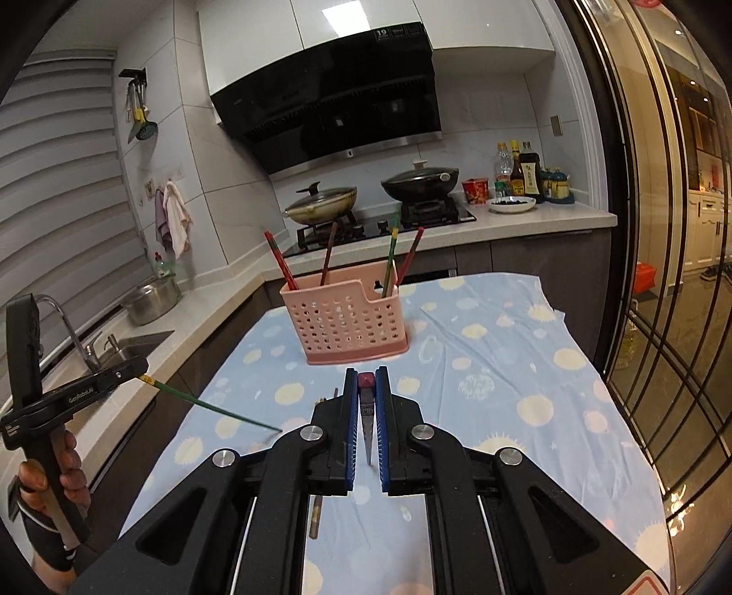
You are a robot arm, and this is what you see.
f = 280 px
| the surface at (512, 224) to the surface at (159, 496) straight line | 106 cm |
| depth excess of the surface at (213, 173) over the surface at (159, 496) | 65 cm |
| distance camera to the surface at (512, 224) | 77 cm |
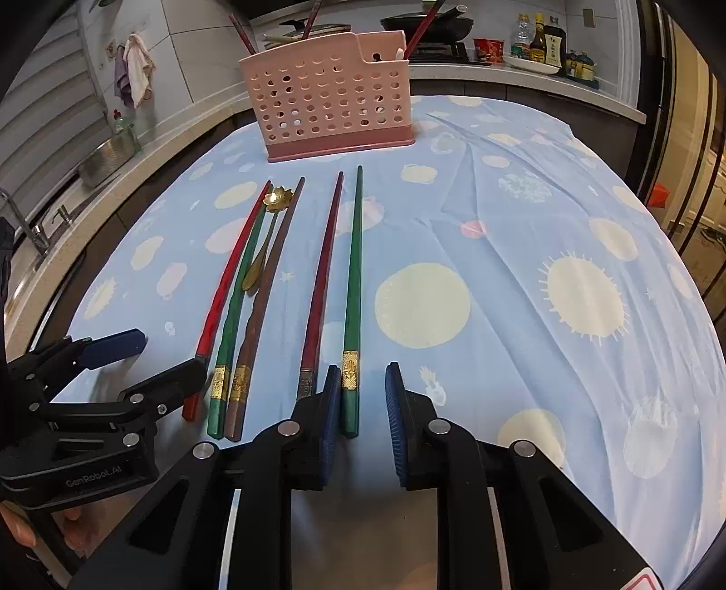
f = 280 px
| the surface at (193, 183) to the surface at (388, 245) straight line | 34 cm |
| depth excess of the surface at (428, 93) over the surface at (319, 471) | 51 cm |
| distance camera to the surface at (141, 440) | 7 cm |
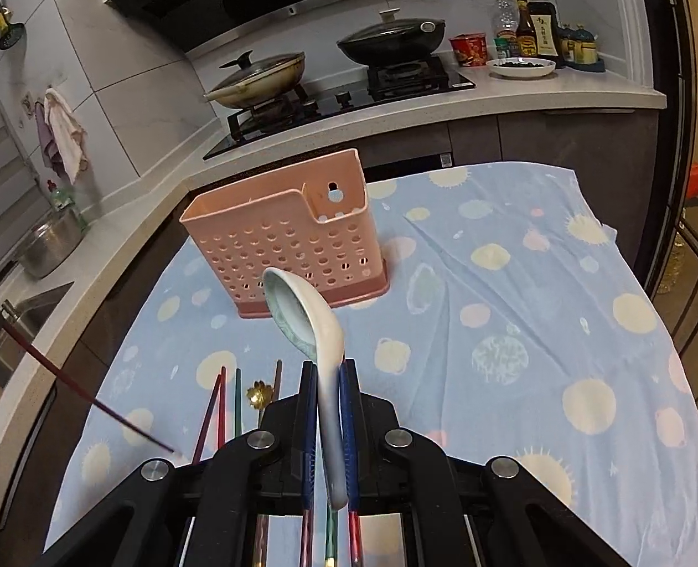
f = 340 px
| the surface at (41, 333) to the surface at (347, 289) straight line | 57 cm |
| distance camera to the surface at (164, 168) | 89 cm |
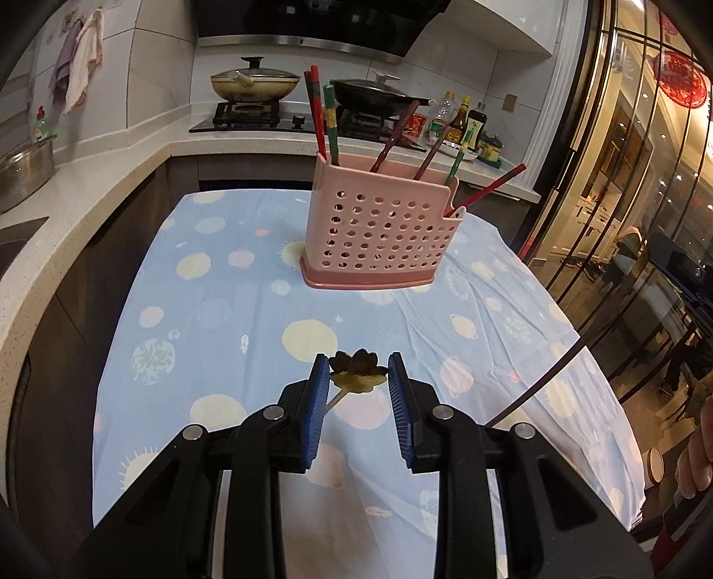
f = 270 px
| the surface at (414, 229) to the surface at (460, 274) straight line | 16 cm |
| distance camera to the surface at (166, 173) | 55 cm |
